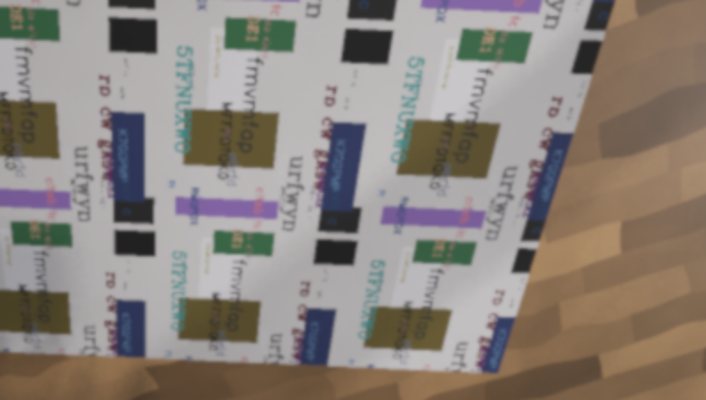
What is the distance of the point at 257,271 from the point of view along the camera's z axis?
288 mm

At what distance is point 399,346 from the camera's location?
1.038ft

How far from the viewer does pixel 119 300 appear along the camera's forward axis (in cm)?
28.2

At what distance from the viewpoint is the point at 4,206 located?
25.6 centimetres
